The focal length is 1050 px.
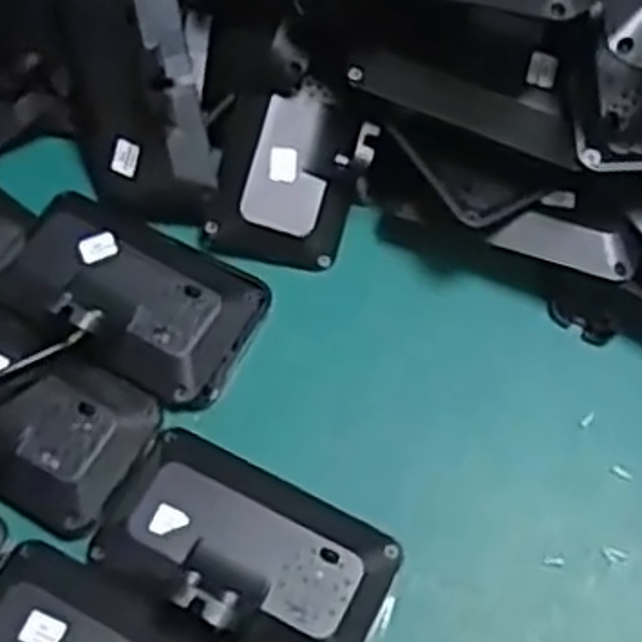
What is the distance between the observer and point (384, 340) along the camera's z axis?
66.4 centimetres

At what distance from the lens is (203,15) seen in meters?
0.686

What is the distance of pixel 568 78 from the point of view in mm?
605

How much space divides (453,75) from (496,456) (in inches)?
8.96

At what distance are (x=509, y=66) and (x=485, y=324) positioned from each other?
0.530 feet

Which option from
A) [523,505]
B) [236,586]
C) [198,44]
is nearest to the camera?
[236,586]

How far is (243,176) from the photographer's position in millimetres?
667

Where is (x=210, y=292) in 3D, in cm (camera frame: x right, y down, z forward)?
(-6.7, -1.8, 64.4)

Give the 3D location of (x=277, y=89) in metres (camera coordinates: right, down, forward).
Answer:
(-0.027, -0.147, 0.661)

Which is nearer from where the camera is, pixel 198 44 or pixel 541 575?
pixel 541 575

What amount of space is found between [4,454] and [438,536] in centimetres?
24.9

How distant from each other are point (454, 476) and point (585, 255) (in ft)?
0.504

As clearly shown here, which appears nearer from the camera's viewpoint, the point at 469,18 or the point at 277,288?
the point at 469,18

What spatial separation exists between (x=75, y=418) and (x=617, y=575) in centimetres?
32.1

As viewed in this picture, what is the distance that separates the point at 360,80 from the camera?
0.614 meters

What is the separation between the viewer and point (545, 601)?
0.588m

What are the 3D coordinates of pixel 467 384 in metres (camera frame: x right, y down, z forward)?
(0.091, 0.039, 0.654)

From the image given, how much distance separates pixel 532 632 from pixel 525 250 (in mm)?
219

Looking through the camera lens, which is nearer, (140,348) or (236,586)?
(236,586)

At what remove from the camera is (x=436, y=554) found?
60.5 centimetres

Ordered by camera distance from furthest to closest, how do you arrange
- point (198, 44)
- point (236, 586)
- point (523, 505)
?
point (198, 44)
point (523, 505)
point (236, 586)

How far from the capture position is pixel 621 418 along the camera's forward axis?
2.076 feet

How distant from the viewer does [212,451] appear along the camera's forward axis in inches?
24.65
